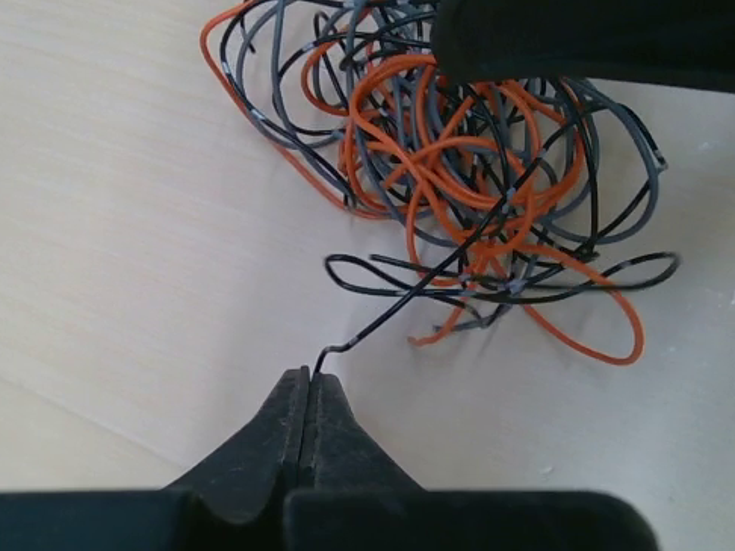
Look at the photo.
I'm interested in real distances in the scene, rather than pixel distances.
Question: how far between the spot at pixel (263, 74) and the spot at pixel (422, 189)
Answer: Approx. 7.0 cm.

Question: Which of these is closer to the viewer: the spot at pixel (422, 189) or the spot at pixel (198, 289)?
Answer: The spot at pixel (422, 189).

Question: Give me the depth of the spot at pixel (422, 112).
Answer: Approx. 17.0 cm.

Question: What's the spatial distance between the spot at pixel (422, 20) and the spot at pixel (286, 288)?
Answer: Approx. 8.9 cm.

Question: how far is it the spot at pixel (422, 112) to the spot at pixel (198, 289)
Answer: Approx. 8.9 cm.

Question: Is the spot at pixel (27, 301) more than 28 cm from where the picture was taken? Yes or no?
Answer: No.

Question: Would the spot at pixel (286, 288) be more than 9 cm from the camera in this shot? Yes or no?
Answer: Yes.

